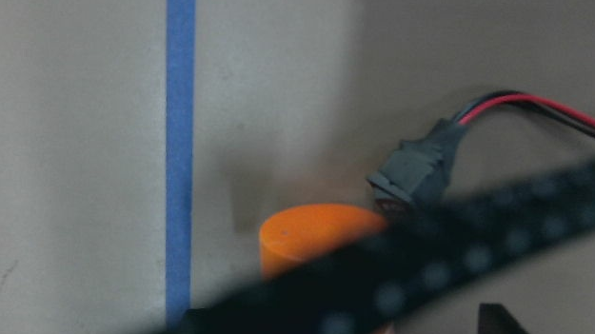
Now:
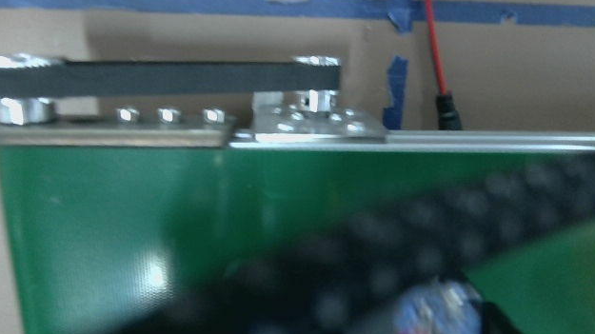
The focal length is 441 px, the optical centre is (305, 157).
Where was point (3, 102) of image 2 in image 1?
out of view
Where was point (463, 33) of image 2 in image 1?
out of view
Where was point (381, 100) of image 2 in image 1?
out of view
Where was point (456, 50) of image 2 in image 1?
out of view
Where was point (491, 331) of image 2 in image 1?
on the gripper
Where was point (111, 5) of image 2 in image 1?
out of view
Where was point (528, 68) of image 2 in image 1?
out of view
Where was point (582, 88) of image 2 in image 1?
out of view
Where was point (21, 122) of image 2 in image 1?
out of view
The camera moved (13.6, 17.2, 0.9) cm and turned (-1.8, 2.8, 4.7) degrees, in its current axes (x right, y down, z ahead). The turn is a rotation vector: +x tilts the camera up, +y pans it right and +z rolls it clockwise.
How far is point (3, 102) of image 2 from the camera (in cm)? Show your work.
Same point in image 1: out of view, so can't triangulate
Depth: about 13.9 cm
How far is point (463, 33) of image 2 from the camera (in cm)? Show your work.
Same point in image 1: out of view, so can't triangulate
Depth: about 21.1 cm
